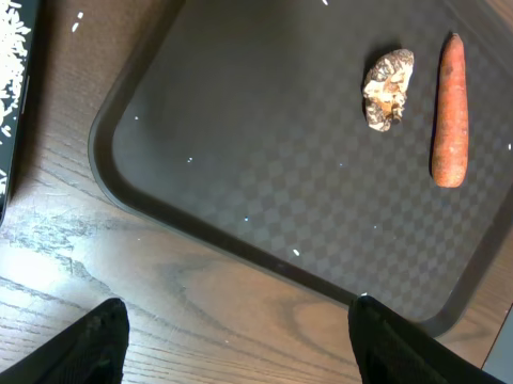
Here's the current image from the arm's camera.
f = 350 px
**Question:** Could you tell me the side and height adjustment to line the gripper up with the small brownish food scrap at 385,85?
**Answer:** right by 4.6 in and up by 1.1 in

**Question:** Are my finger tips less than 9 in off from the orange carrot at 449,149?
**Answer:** no

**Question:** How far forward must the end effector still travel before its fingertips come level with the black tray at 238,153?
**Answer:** approx. 7.3 in

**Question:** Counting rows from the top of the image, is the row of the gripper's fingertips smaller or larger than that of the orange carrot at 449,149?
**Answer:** larger

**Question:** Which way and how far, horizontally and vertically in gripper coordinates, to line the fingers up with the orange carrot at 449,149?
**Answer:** right by 7.5 in and down by 1.2 in

